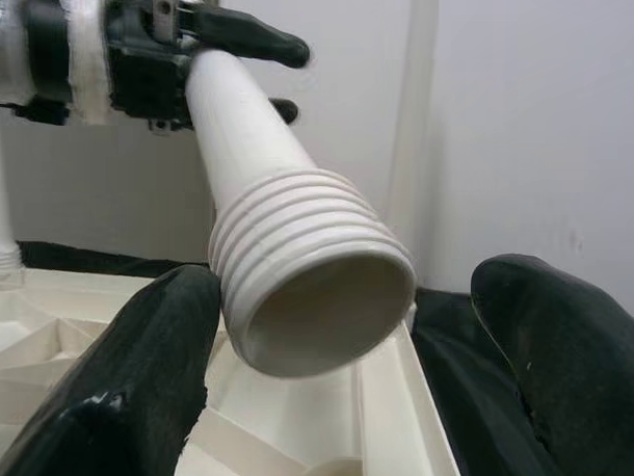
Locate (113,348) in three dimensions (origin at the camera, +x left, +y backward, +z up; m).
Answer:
(0.030, -0.063, -0.017)

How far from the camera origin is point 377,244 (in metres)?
0.089

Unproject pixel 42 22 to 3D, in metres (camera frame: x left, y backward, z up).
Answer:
(0.124, -0.190, 0.097)

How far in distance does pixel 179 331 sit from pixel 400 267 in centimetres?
4.9

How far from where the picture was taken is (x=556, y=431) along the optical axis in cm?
7.1

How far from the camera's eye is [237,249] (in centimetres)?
9.3

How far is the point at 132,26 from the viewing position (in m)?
0.198

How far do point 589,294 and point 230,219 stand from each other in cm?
7.4

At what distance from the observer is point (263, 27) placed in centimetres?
22.6

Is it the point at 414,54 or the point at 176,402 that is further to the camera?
the point at 414,54

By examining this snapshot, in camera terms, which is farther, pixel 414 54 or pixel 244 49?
pixel 414 54

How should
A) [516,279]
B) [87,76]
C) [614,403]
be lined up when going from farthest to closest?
[87,76]
[516,279]
[614,403]

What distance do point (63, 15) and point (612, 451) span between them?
246 millimetres

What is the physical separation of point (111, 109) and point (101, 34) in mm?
37

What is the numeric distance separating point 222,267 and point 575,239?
632mm

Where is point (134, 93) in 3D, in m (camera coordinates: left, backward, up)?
(0.092, -0.211, 0.073)

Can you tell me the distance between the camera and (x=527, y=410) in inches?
3.13

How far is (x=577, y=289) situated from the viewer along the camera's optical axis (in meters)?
0.073

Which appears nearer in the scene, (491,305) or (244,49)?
(491,305)

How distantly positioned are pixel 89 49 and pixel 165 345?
0.183 metres

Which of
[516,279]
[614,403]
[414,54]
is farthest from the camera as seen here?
[414,54]

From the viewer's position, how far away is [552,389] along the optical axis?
72mm

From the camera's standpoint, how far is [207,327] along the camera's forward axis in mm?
82
